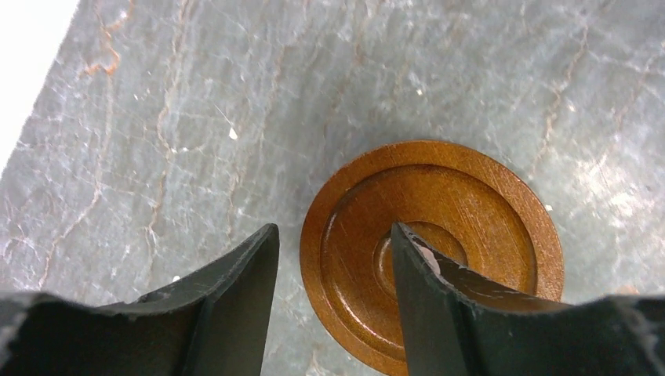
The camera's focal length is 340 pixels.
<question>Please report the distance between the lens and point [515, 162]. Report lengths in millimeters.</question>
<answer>137</answer>
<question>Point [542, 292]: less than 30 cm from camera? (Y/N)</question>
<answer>Y.</answer>
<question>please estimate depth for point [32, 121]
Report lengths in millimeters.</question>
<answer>219</answer>
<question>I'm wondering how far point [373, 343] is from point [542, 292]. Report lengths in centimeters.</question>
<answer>7.4</answer>
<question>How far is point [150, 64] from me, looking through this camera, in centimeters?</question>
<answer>18.4</answer>
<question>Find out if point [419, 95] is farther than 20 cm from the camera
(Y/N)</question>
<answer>N.</answer>
